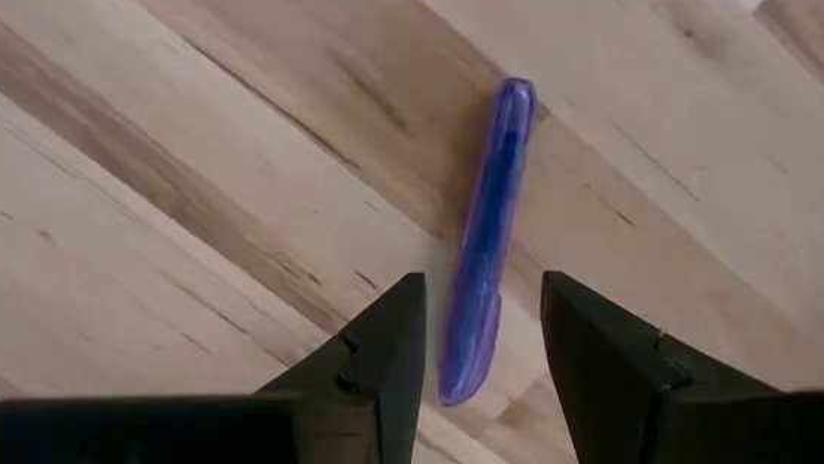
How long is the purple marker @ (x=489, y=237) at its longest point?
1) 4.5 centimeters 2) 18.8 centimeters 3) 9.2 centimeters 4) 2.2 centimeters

3)

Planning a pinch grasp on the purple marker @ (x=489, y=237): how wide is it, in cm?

1.1 centimeters

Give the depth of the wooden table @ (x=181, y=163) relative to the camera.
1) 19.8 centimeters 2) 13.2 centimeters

2)

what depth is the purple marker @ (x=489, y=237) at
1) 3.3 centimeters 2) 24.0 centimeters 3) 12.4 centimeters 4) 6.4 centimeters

3)

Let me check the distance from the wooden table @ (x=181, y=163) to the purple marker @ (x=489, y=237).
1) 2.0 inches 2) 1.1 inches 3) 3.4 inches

3)

